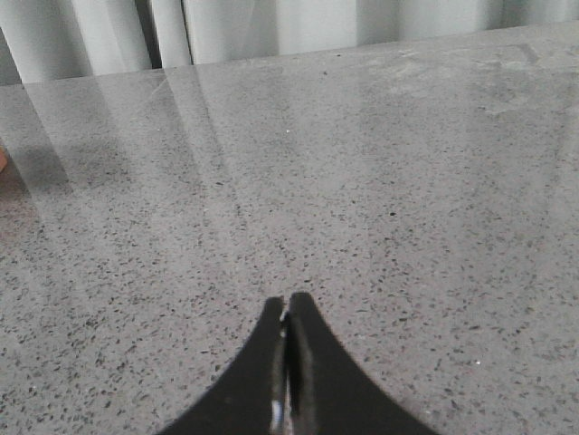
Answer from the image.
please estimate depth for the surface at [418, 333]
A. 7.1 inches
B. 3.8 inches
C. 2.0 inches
A
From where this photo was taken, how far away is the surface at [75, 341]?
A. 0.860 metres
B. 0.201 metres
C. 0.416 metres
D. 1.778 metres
B
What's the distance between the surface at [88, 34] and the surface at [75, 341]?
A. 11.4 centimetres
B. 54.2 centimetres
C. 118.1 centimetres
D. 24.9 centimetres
B
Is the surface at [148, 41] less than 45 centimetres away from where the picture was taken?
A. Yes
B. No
B
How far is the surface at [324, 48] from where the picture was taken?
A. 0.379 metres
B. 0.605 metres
B
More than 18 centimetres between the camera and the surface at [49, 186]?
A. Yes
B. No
A
